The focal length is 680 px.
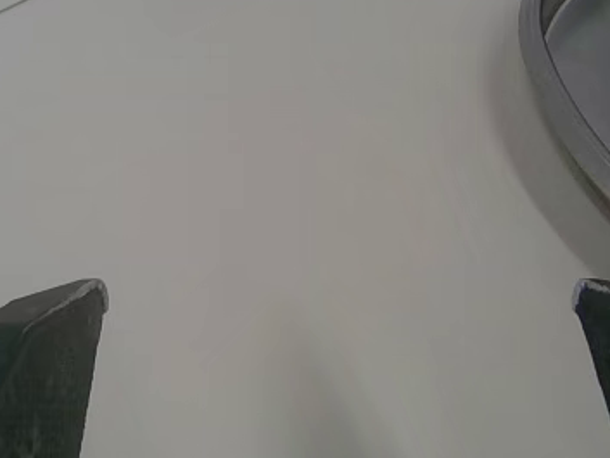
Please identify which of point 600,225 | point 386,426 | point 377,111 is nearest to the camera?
point 386,426

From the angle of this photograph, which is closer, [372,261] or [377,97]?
[372,261]

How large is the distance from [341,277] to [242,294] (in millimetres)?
29

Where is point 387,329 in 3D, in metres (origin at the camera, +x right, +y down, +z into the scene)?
(0.022, 0.027, 0.184)

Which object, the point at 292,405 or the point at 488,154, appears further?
the point at 488,154

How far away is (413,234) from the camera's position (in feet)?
0.650

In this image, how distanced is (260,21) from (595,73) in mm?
125

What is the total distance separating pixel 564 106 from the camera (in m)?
0.187

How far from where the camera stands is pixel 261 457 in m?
0.173

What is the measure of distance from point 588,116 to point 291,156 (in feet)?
0.301

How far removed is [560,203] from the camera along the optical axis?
0.646 feet

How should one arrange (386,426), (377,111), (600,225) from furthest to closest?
(377,111) > (600,225) > (386,426)

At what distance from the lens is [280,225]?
0.210 meters

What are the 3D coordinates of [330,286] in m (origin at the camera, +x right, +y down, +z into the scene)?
(0.007, 0.016, 0.195)

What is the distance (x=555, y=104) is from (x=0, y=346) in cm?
16.2

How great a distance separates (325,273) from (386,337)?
2.7 cm

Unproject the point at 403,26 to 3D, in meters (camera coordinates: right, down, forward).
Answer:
(0.035, -0.072, 0.246)

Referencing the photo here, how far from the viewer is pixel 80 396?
0.089m

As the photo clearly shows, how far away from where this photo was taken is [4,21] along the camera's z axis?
0.300 metres

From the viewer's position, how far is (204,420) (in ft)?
0.592

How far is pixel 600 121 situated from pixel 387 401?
106mm

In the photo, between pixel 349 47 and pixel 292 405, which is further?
pixel 349 47

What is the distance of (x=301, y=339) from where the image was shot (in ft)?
0.618
